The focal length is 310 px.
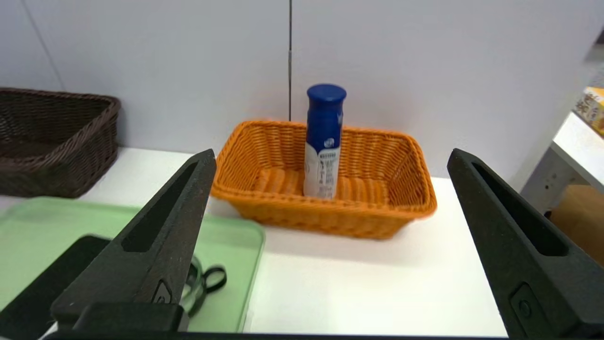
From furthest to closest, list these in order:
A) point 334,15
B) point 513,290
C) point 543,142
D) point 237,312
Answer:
point 543,142
point 334,15
point 237,312
point 513,290

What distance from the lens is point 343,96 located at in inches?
14.43

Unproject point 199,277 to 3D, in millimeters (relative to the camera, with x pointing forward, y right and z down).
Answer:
(344, -118, 120)

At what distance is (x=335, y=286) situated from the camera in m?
0.382

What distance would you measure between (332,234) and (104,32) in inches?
18.48

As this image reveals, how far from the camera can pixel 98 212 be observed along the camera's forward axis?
46.0 cm

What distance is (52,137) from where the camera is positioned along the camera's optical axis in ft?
1.891

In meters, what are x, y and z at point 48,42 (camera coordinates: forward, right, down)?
(0.491, -0.414, -0.210)

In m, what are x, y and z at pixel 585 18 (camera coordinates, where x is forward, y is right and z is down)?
(0.383, 0.353, -0.193)

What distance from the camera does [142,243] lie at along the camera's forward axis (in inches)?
3.06

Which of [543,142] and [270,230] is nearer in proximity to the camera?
[270,230]

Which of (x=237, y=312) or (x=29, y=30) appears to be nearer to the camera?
(x=237, y=312)

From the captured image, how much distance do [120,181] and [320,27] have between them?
0.419m

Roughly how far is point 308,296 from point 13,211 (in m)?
0.456

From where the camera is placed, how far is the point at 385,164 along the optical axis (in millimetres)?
515

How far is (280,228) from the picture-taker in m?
0.456

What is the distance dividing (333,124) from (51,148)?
54.9cm

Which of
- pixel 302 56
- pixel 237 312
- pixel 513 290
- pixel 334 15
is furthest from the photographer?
pixel 302 56

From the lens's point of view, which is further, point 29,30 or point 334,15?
point 29,30

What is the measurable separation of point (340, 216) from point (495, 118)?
30.6 centimetres

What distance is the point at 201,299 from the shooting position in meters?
0.347

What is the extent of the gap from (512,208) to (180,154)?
598 mm

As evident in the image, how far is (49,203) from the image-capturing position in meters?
0.462
